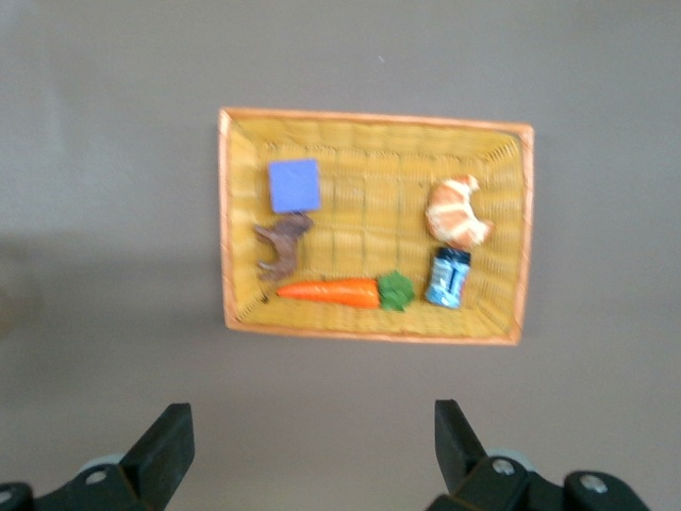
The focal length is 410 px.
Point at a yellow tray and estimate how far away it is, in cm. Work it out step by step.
Pixel: (381, 162)
Endpoints: (220, 219), (530, 235)
Apparent size = √((530 - 220)² + (235 - 219)²) = 310 px
Actual size ≈ 39.9 cm
Distance = focal length · actual size / apparent size = 410 · 39.9 / 310 = 52.8 cm
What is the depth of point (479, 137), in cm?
52.5
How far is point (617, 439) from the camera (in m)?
0.624
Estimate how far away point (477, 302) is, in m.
0.600
